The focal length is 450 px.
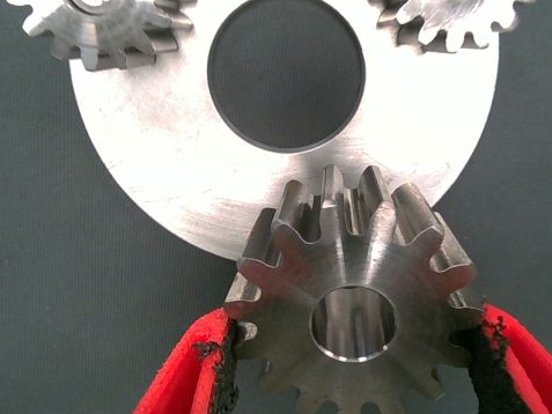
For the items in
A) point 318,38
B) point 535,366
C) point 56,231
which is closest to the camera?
point 535,366

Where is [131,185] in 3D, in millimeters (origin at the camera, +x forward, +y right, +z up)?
(158, -50, 7)

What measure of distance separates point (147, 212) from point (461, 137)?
0.368 feet

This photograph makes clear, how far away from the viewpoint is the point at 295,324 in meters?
0.08

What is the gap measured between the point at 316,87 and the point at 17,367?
0.17m

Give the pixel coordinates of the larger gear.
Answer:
(354, 311)

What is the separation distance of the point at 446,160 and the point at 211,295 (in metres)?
0.10

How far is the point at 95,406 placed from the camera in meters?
0.20

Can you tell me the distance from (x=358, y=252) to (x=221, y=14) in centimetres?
9.4

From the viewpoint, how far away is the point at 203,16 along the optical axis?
0.14 m

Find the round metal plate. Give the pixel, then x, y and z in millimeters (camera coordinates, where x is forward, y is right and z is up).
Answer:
[168, 174], at (156, -37, 11)

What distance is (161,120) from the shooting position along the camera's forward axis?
0.15m

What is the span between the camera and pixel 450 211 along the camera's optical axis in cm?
16.1

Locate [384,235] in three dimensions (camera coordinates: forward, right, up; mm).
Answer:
(77, 19, -5)

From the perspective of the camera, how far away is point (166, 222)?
0.534 ft

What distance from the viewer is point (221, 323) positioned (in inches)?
3.26

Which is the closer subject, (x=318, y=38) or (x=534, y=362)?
(x=534, y=362)

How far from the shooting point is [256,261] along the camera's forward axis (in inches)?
3.16

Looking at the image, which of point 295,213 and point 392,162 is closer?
point 295,213
